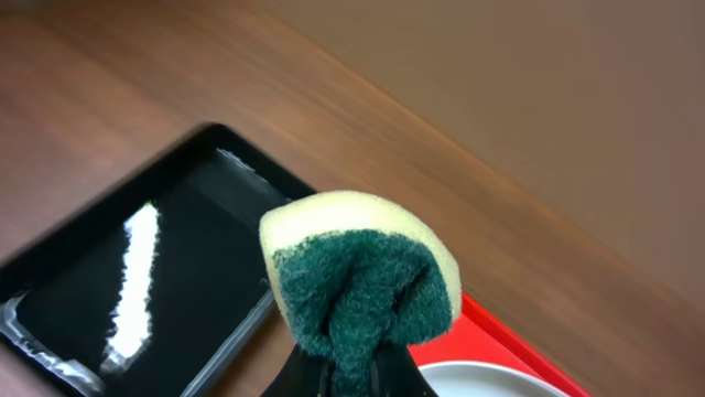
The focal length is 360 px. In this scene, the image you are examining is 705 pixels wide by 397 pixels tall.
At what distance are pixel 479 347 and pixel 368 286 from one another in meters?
0.392

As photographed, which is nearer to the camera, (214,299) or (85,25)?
(214,299)

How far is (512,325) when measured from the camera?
43.5 cm

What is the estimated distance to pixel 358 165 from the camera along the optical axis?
49.1 cm

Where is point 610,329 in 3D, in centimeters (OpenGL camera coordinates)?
(34.7, -17.5, -47.7)

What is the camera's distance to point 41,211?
0.340 meters

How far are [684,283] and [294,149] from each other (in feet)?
2.001

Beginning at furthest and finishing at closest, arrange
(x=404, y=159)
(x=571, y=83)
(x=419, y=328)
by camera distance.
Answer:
(x=404, y=159)
(x=571, y=83)
(x=419, y=328)

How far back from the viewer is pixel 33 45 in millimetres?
434

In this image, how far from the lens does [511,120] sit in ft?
1.670

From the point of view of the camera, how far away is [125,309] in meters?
0.319

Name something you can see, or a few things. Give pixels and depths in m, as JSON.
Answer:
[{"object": "black tray", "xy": [144, 265], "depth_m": 0.343}, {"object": "yellow-and-green sponge", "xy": [364, 265], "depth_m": 0.072}]

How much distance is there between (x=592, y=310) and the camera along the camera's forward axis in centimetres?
48.5

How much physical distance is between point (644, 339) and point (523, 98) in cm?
37.0

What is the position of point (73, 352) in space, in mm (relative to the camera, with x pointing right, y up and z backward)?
(-231, -126, -292)

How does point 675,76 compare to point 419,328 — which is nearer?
point 419,328

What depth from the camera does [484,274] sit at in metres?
0.462

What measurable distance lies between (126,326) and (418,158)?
0.409m
